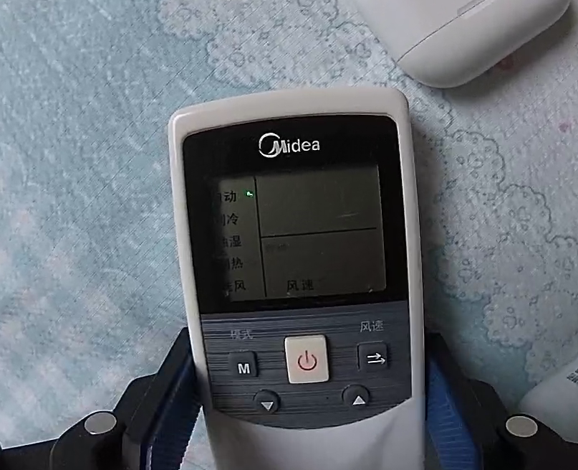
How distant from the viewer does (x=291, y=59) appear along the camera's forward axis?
0.115 m

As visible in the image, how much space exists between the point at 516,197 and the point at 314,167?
0.207 feet

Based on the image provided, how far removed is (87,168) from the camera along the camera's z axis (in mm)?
124

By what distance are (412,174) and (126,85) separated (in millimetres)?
86

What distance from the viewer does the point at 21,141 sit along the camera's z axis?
125 millimetres

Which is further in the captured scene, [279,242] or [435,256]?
[435,256]

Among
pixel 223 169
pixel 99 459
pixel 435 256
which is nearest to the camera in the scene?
pixel 99 459

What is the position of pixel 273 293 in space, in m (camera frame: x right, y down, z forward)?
(-0.004, 0.013, 0.099)

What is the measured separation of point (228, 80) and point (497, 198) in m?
0.083

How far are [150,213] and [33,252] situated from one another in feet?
0.152

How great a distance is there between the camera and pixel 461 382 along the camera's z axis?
9.1cm

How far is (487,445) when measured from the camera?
70 millimetres

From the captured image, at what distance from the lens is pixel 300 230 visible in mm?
97

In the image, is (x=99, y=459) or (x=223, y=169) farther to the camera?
(x=223, y=169)

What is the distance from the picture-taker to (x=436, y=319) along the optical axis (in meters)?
0.122

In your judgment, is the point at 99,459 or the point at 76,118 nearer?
the point at 99,459

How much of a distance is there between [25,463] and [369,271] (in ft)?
0.282

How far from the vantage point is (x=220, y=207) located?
98 mm

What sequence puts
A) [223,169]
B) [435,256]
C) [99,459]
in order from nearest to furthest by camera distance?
[99,459] → [223,169] → [435,256]

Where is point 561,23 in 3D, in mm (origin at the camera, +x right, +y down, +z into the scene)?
(82, -65, 104)

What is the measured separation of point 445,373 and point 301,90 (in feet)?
0.239

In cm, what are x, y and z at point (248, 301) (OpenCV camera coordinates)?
(-0.9, 1.5, 10.0)

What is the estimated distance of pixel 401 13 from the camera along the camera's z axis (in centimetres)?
9.7
